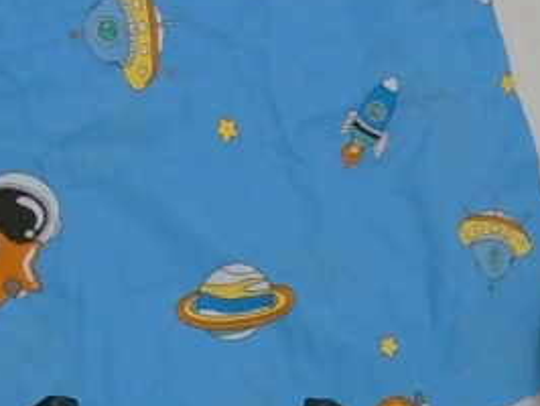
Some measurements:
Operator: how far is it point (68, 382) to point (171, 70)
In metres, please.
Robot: They're about 0.162m apart.
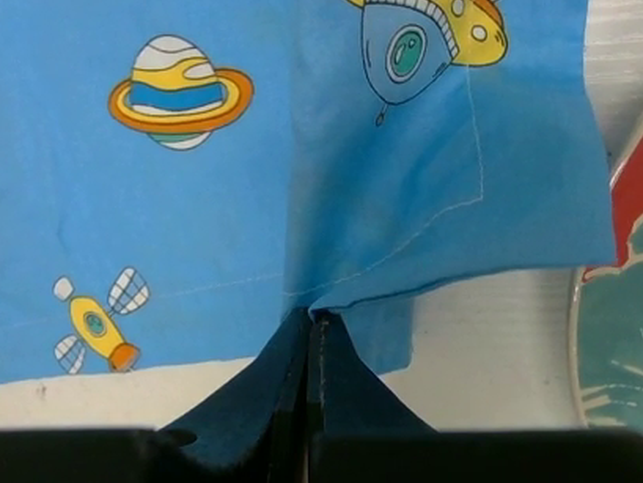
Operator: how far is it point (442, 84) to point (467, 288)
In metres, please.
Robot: They're about 0.064m apart.
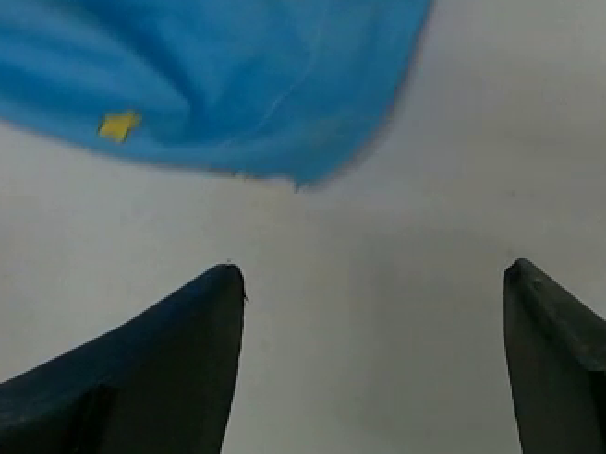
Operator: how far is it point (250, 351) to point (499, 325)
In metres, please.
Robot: They're about 0.094m apart.
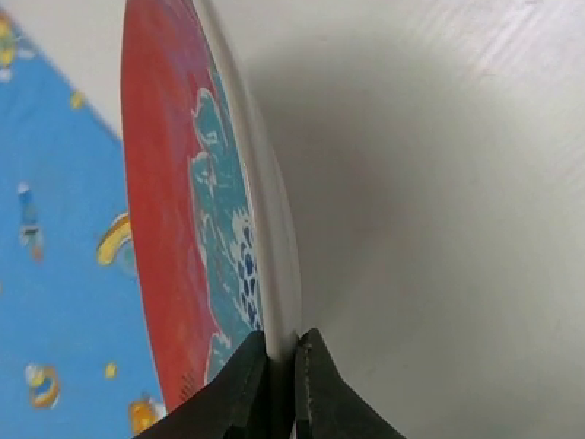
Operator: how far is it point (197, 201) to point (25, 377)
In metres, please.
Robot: They're about 0.328m apart.
